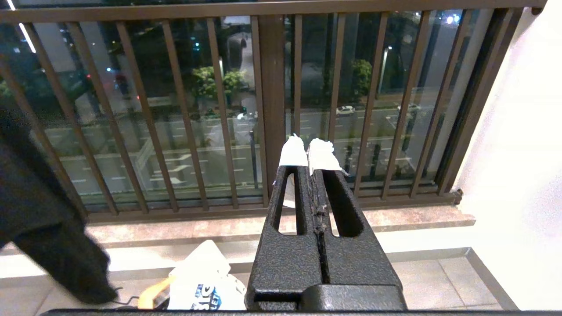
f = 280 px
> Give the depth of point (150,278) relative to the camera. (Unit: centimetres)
Somewhere near 129.2 cm.
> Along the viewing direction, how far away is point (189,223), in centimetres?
It's 120.6 cm away.
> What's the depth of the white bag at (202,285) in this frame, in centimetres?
I'd estimate 90.6 cm.
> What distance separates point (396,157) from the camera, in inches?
45.7 in, roughly.
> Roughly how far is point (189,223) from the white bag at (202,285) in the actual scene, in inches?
Somewhere around 14.0 in.
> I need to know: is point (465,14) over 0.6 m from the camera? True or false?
true
